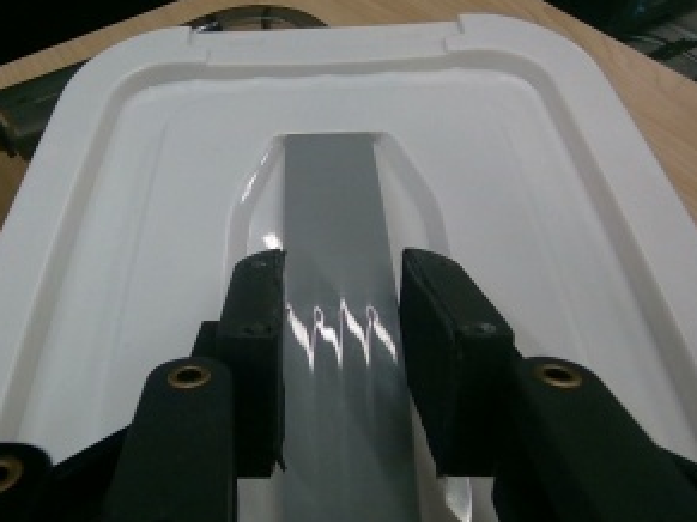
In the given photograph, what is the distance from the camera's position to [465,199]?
15.3 centimetres

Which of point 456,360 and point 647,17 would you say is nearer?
point 456,360

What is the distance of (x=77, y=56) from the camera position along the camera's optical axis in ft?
1.36

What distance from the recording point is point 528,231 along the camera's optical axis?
14.6 cm

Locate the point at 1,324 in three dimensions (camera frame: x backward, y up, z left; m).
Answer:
(-0.101, -0.013, 0.072)

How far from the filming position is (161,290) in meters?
0.13

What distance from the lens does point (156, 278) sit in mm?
131

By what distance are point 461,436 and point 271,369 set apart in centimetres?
3.0

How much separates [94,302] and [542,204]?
12.3 cm

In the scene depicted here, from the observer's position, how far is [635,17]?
4.580ft

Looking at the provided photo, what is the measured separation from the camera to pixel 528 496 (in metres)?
0.07

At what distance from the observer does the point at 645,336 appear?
0.12 metres

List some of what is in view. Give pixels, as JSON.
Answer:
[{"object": "grey handle strip", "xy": [334, 216]}]

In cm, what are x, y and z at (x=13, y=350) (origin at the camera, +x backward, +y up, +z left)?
(-9.6, -1.8, 6.6)

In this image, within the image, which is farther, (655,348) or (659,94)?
(659,94)

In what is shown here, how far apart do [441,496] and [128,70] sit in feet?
0.53

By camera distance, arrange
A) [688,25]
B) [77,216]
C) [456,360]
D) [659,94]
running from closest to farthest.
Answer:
[456,360] → [77,216] → [659,94] → [688,25]
